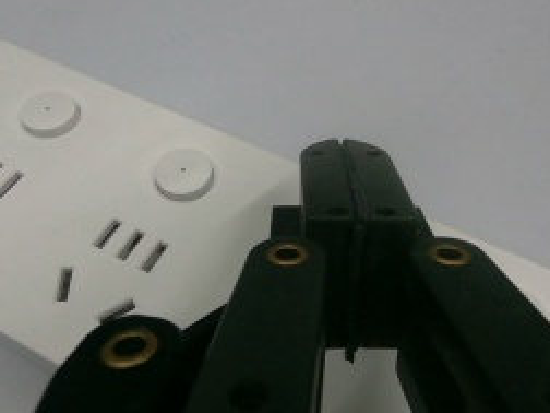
breadth of the round button at (x=184, y=173): 1.4 cm
depth reading for the round button at (x=184, y=173): 12.0 cm
estimated depth of the power strip at (x=66, y=208): 11.4 cm
